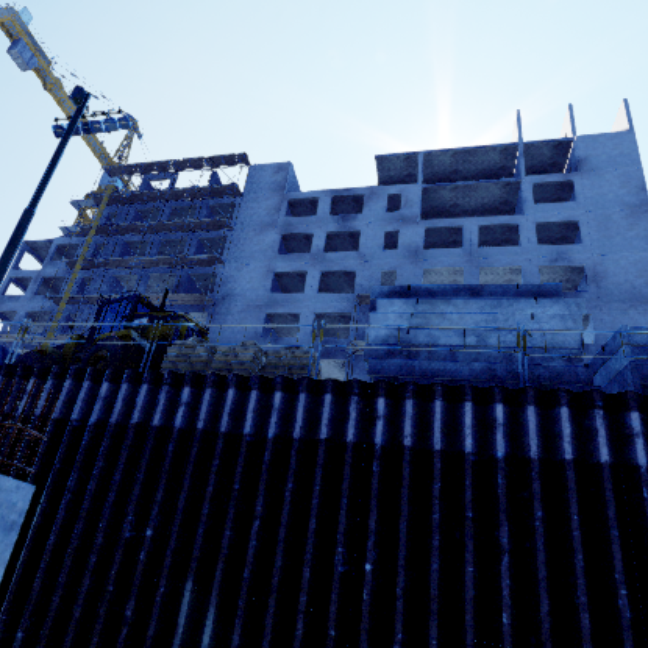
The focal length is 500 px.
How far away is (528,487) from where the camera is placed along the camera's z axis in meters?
8.22

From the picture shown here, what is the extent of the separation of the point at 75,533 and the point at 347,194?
129 feet

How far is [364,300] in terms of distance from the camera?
37.9 meters

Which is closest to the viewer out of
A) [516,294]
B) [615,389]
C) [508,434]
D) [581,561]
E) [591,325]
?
[581,561]

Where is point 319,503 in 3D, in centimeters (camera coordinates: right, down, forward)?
(-11, 311, 860)

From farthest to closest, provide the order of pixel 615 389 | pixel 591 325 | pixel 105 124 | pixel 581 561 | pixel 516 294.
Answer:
1. pixel 591 325
2. pixel 105 124
3. pixel 516 294
4. pixel 615 389
5. pixel 581 561

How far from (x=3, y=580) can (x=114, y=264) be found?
3967cm

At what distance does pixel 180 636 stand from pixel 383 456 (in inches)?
177

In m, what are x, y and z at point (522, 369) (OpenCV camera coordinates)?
(3.72, 0.87, 9.88)

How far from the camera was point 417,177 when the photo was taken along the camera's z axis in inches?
1892

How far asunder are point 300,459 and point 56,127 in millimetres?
16494

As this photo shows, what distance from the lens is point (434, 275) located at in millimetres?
40812

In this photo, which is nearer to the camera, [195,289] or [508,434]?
[508,434]

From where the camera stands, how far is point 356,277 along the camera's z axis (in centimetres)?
4006

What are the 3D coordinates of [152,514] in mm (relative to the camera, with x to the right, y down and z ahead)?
(-3225, 3554, 8957)

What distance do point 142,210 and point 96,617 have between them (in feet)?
152

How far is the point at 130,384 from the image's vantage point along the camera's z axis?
10.5 m

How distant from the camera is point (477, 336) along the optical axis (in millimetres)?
10397

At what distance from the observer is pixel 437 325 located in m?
10.7

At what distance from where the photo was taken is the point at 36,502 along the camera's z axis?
9.63 m

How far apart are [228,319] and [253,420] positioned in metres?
31.4

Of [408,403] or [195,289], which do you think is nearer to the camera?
[408,403]

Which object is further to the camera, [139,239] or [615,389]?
[139,239]
